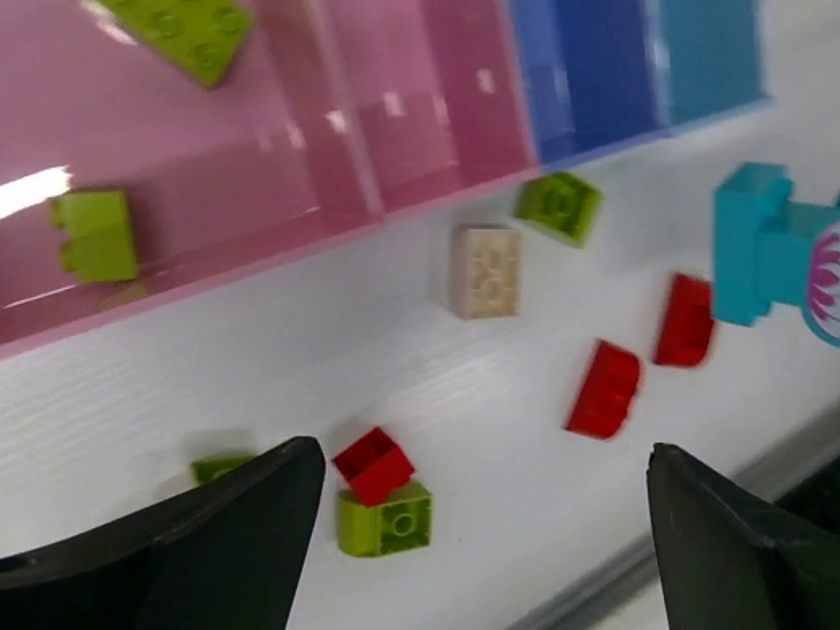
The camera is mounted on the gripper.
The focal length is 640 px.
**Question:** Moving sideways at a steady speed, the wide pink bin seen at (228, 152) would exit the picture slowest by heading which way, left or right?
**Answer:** right

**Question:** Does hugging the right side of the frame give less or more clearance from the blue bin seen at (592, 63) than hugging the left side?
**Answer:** less

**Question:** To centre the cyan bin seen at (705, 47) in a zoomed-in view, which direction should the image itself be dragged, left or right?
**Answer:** left

